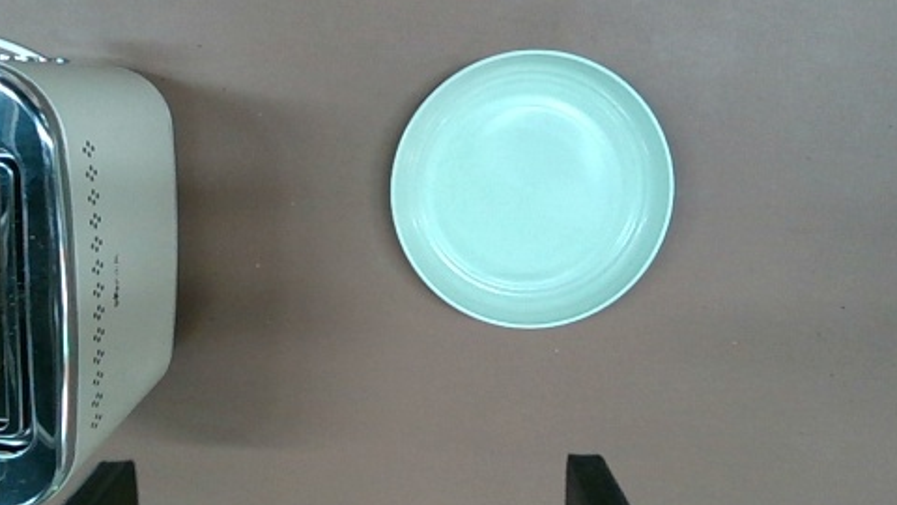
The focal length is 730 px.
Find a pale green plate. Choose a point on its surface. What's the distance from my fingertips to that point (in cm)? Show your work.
Where the fingertips would meet: at (356, 474), depth ~ 16.4 cm
Pale green plate: at (535, 189), depth ~ 52.7 cm
Ahead = object depth - fingertip depth = 52.7 - 16.4 = 36.3 cm
Right of the fingertips ~ 10.7 cm
Down from the fingertips ~ -7.0 cm
Distance = sqrt(ahead**2 + right**2 + down**2) = sqrt(36.3**2 + 10.7**2 + (-7.0)**2) = 38.5 cm
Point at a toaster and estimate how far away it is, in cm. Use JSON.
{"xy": [105, 249], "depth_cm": 41.1}
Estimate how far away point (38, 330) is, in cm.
37.4
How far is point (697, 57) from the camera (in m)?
0.52
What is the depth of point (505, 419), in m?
0.56
